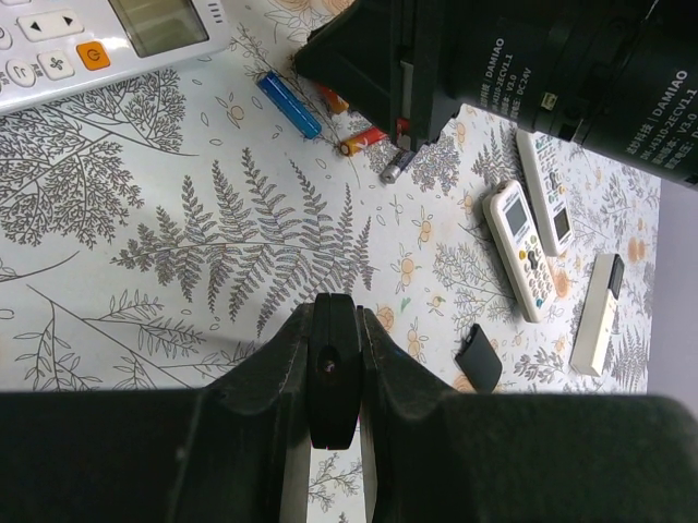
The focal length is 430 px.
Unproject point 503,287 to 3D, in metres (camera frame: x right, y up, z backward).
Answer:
(0.150, -0.020, -0.393)

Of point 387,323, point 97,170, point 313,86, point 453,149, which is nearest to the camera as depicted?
point 97,170

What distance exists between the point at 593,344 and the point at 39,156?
1.719ft

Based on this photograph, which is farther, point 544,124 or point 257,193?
point 257,193

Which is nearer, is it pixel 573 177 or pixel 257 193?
pixel 257 193

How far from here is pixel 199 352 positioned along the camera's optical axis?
213mm

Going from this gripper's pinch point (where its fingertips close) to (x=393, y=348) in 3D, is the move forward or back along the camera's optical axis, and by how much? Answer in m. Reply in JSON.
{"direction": "back", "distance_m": 0.046}

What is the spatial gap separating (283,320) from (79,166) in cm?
12.5

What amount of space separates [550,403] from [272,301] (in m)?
0.213

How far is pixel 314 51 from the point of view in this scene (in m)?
0.224

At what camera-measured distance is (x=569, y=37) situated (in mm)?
140

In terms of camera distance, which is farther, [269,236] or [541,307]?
[541,307]

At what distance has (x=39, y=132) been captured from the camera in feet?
0.564

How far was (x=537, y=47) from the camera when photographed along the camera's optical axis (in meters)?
0.146

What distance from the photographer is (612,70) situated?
13.8 centimetres

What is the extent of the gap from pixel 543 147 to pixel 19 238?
1.337 ft

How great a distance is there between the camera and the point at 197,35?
19.3cm

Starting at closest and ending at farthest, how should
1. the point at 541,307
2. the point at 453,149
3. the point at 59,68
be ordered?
1. the point at 59,68
2. the point at 453,149
3. the point at 541,307

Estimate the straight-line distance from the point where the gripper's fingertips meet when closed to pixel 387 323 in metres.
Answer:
0.153

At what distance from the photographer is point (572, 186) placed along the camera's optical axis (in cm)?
49.0

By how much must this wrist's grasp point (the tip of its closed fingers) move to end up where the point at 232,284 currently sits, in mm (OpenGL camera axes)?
(-55, 8, -75)

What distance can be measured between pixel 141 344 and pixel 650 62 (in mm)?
223

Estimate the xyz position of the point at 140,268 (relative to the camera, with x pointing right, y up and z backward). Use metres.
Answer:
(-0.092, -0.001, -0.196)

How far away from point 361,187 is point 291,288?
3.33 inches

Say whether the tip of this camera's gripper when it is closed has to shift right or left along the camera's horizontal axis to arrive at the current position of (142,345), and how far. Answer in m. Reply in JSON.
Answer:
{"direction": "left", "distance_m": 0.090}

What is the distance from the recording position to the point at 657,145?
142 millimetres

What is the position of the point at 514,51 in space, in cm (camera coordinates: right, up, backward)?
(6.1, 7.6, -15.0)
